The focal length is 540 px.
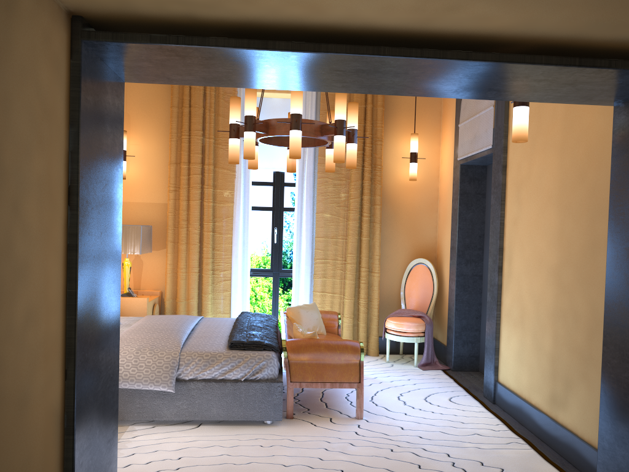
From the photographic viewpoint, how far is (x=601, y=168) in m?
3.25

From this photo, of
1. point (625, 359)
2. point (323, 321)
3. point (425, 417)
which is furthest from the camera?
point (323, 321)

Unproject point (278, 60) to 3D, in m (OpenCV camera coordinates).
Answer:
(-0.14, -0.75, 2.19)

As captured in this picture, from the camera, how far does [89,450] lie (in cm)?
224

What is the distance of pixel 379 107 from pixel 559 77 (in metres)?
3.98

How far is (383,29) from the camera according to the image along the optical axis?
2.07 m

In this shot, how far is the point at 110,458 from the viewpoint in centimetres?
254

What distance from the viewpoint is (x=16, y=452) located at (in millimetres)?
1680

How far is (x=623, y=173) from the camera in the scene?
2.69 metres

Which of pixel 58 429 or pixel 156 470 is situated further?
pixel 156 470

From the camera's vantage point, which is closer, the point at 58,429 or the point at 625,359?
the point at 58,429

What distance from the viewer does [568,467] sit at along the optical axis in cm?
340

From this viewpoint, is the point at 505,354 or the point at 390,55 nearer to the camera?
the point at 390,55

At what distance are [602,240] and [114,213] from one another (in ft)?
8.90

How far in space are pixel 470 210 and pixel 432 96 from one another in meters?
3.18

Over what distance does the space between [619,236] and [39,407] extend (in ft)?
8.72

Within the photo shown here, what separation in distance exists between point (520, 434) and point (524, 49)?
284 centimetres

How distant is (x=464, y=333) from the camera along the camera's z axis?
18.7 feet

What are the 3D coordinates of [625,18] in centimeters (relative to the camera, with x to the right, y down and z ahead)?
(108, -80, 189)

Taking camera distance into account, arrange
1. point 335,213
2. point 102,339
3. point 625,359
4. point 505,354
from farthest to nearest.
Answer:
point 335,213, point 505,354, point 625,359, point 102,339

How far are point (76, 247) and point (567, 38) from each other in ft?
6.69

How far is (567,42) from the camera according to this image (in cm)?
215

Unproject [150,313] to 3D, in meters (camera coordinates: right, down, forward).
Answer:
(-1.73, 0.69, 5.75)
